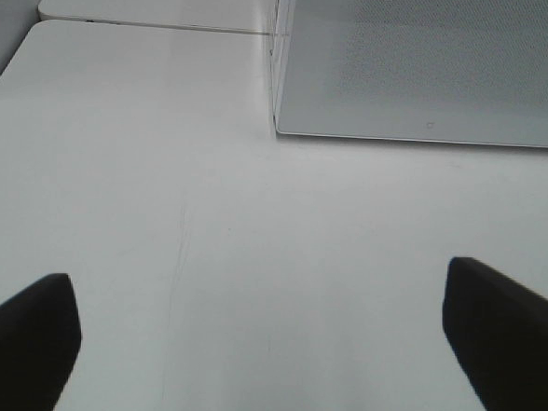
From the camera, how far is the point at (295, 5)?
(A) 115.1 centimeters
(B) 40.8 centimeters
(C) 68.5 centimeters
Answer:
(B)
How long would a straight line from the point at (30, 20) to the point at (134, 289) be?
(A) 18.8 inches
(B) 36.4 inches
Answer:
(A)
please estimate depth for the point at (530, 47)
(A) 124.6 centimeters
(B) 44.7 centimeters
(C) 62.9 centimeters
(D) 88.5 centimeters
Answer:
(B)
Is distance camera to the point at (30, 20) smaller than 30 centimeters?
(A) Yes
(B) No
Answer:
(B)
